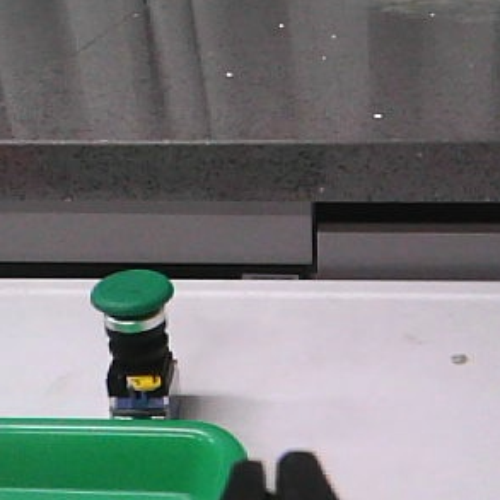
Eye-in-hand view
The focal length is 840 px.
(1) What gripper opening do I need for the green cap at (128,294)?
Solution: Something like 3.8 centimeters.
